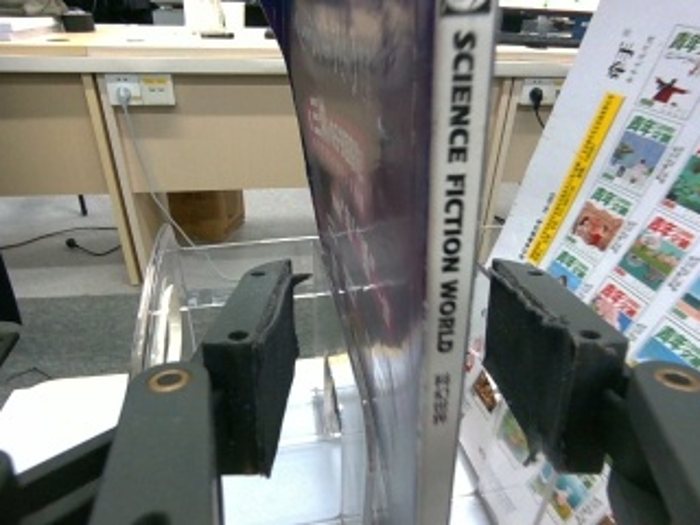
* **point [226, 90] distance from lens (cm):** 132
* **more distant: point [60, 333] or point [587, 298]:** point [60, 333]
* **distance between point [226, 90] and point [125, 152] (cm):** 35
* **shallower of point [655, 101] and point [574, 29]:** point [655, 101]
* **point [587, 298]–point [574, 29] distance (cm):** 190
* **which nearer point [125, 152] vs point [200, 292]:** point [200, 292]
